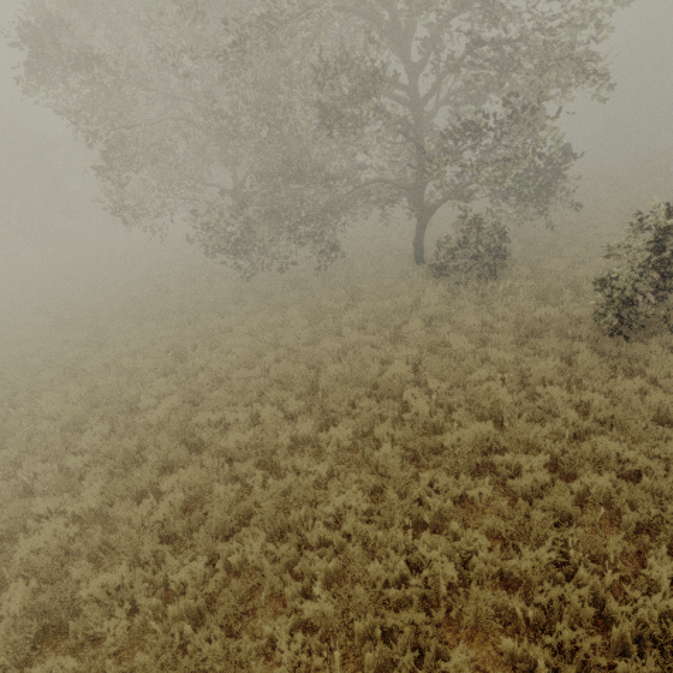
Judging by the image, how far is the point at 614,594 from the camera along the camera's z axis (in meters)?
4.90

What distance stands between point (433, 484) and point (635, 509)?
107 inches

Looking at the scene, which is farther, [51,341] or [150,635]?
[51,341]

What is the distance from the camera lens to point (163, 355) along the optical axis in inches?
516

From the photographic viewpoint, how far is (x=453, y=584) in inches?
207

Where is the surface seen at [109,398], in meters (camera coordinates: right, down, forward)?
(-5.64, 1.57, 11.26)

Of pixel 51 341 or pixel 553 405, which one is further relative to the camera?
pixel 51 341

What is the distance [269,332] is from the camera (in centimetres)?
1398

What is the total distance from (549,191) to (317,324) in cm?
945

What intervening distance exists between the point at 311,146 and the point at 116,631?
60.6ft

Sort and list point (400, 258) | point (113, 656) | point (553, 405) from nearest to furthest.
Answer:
point (113, 656) → point (553, 405) → point (400, 258)

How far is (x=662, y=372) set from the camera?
8.59 m

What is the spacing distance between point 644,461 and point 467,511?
103 inches

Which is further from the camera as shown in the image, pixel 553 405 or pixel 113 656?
pixel 553 405

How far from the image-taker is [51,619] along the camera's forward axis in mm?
5509

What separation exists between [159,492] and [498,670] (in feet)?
19.3

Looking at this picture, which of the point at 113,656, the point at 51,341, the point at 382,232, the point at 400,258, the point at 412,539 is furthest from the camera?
the point at 382,232

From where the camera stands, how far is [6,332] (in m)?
18.7

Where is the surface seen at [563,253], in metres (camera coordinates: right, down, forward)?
(8.91, -3.18, 17.91)

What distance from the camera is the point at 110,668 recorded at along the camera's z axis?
190 inches

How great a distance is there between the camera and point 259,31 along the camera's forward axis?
45.7 ft

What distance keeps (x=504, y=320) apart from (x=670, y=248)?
13.6 feet
